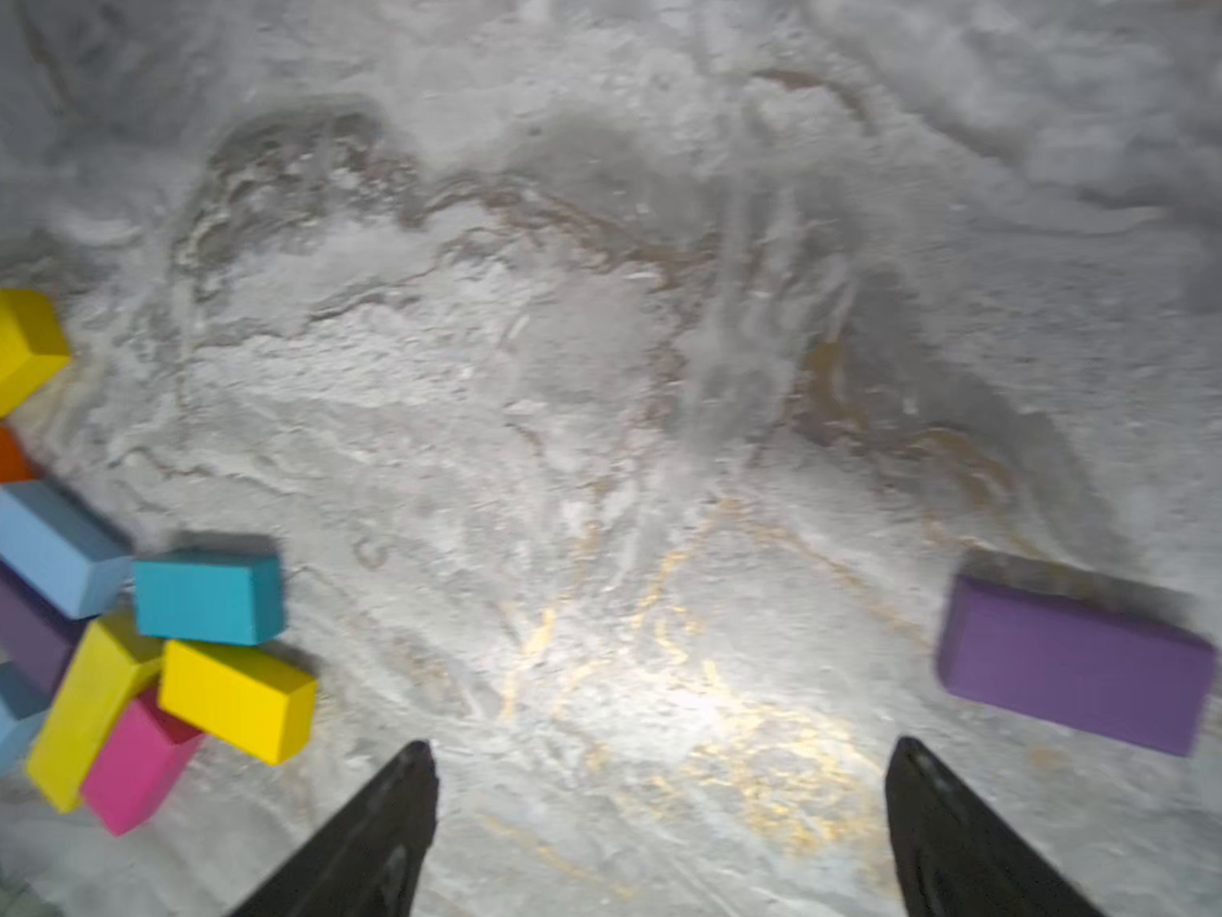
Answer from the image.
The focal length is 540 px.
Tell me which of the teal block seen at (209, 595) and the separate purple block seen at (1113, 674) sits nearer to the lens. the separate purple block
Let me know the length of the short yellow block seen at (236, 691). 66 millimetres
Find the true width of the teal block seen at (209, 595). 33 millimetres
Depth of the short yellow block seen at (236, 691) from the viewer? 210 millimetres
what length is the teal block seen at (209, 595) 60 millimetres
